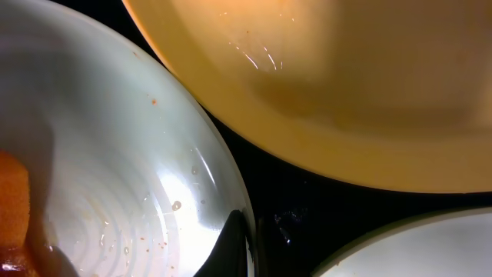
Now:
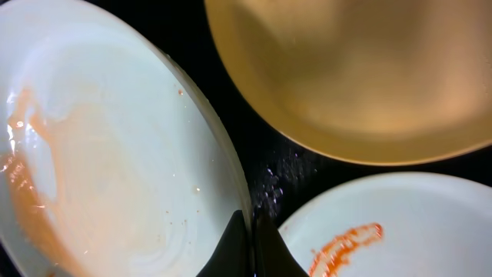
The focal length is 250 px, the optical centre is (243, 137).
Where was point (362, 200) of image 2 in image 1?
[399, 260]
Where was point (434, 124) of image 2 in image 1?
out of view
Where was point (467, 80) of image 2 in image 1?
out of view
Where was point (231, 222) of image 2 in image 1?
on the gripper
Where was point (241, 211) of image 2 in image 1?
on the gripper
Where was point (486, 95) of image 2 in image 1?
out of view
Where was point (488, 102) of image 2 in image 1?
out of view
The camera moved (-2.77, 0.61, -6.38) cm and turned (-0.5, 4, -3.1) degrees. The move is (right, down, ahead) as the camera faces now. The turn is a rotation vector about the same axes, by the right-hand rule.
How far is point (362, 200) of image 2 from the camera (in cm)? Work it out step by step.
In image 1: (399, 260)
Lens distortion: small
Without the rotation = (399, 260) rotated by (0.5, -4, 3.1) degrees = (369, 260)
Disparity in y = 260 - 200 = 60 px
Pixels from centre = 260 - 137 = 123 px
Depth = (focal length * move down - pixels from centre * move ahead) / disparity = (250 * 0.61 - 123 * (-6.38)) / 60 = (152.5 - (-784.74)) / 60 = 937.24 / 60 = 15.6 cm
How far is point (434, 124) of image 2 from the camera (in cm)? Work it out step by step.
In image 1: out of view, so can't triangulate
Depth: about 13.7 cm
